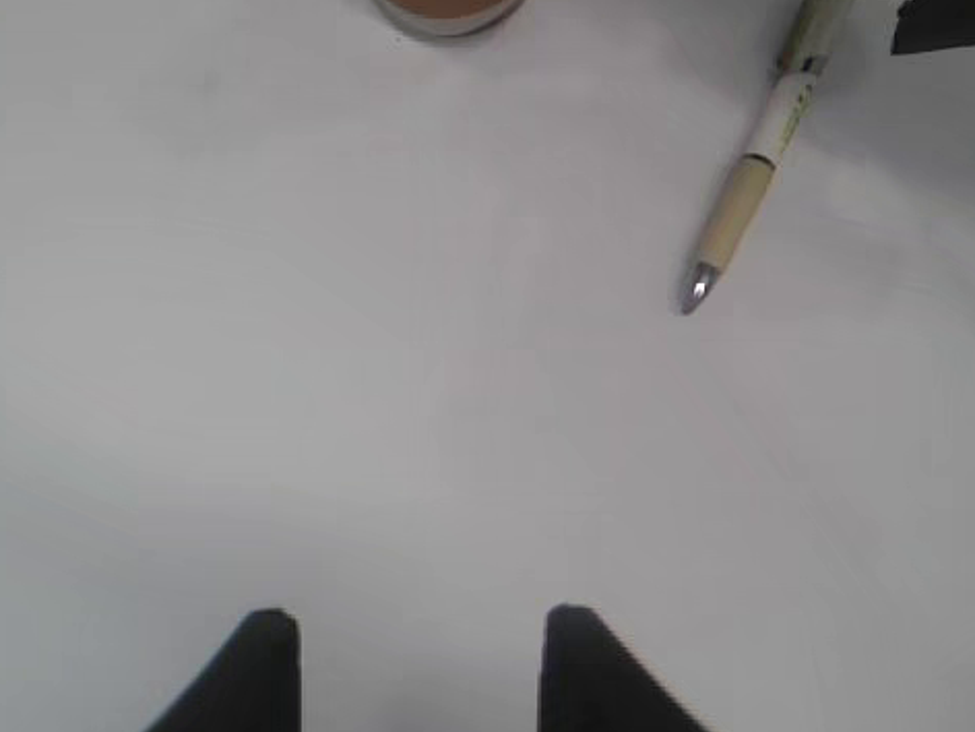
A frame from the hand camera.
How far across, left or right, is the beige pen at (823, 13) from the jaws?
About 5.2 in to the right, I think.
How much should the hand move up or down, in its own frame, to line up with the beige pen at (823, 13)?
It's 2.9 in up.
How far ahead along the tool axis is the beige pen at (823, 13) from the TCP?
Close to 10.2 in.
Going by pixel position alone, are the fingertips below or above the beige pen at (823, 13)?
In the photo, the fingertips are below the beige pen at (823, 13).
